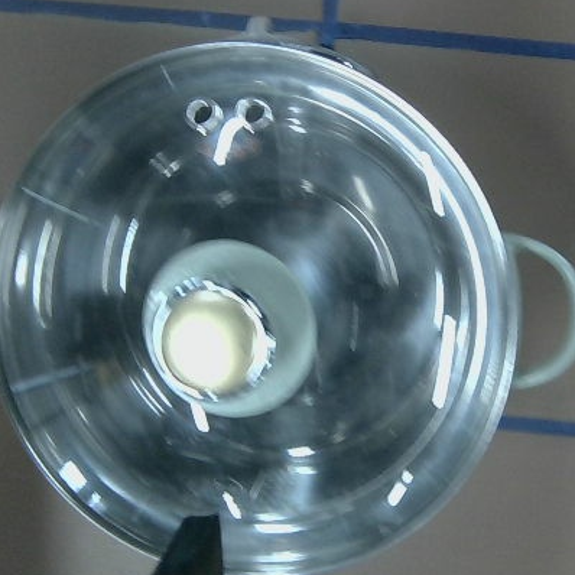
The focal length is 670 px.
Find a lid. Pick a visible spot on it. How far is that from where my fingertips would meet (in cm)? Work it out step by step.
Where the fingertips would meet: pixel (422, 528), depth ≈ 16.0 cm
Lid: pixel (250, 309), depth ≈ 24.9 cm
Ahead = object depth - fingertip depth = 24.9 - 16.0 = 8.9 cm
Right of the fingertips ≈ -5.8 cm
Down from the fingertips ≈ -4.8 cm
Total distance = √(ahead² + right² + down²) = √(8.9² + (-5.8)² + (-4.8)²) = 11.7 cm
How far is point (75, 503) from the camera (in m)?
0.30
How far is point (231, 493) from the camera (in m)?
0.33
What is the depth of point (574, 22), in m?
0.40
